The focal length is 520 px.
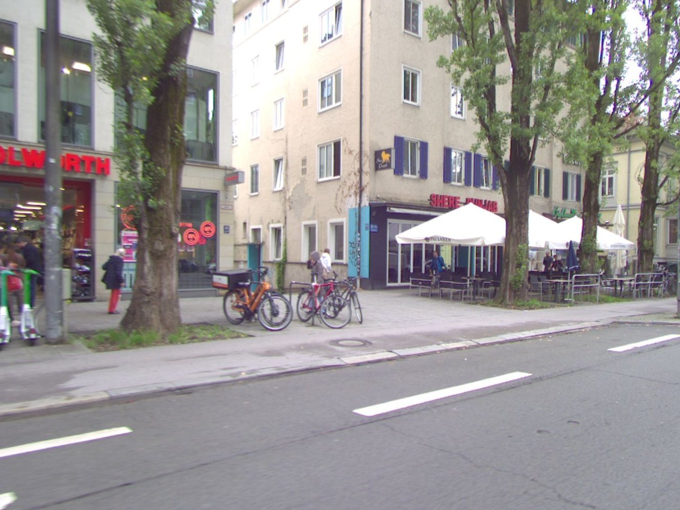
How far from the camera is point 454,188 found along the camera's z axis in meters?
24.6

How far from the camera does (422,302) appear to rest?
16.7 meters

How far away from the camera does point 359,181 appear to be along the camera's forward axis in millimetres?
21909

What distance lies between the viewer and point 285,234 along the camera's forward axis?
88.3 feet

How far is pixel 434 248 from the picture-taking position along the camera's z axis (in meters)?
23.4

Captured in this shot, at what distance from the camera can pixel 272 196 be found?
1109 inches

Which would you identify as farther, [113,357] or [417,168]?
[417,168]

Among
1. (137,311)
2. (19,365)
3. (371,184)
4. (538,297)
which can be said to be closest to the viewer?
(19,365)

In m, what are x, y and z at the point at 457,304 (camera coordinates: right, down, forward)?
(3.71, 1.50, 16.17)

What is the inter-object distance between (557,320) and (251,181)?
2124 cm

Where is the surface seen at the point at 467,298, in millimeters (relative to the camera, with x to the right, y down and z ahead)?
(4471, 1475, 17905)

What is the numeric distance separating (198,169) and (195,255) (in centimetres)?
318

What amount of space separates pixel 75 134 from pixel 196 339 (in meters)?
9.13

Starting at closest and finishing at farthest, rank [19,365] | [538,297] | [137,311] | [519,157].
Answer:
[19,365] < [137,311] < [519,157] < [538,297]

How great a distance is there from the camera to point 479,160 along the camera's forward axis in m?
25.7

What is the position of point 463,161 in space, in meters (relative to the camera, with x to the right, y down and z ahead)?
(6.05, -4.40, 25.14)

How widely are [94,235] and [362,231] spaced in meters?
10.4

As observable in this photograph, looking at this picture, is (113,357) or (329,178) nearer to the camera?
(113,357)

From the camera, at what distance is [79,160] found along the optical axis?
14.9m

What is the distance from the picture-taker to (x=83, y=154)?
590 inches

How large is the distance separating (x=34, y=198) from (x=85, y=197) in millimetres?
2762

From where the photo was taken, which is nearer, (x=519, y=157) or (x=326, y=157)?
(x=519, y=157)

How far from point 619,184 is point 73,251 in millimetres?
38412
